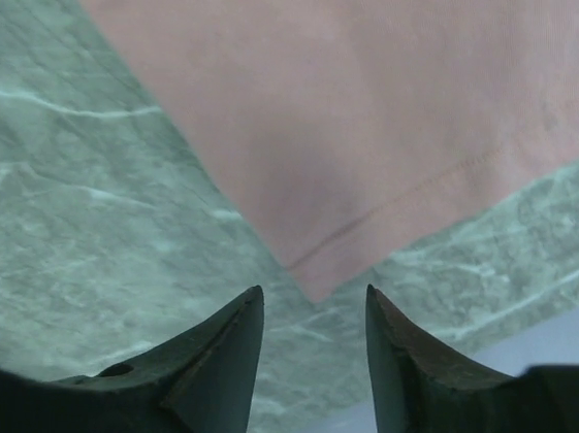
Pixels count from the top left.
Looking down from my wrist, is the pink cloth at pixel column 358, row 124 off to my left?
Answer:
no
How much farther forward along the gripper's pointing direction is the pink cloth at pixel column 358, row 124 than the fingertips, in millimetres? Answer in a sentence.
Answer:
Along the tool axis, the pink cloth at pixel column 358, row 124 sits beyond the tool tip by 47 mm.
